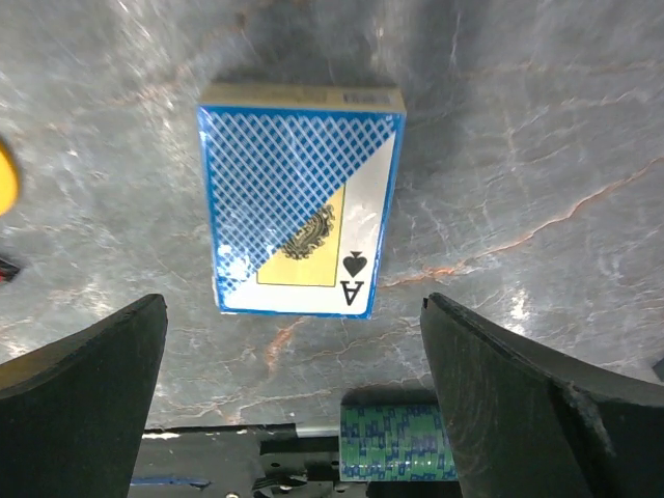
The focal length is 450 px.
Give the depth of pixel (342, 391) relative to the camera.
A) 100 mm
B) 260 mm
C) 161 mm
B)
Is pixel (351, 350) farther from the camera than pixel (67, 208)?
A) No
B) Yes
B)
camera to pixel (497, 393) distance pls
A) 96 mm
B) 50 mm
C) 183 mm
A)
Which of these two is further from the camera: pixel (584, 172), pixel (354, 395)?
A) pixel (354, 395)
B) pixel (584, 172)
A)
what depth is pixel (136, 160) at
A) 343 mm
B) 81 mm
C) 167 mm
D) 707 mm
C)
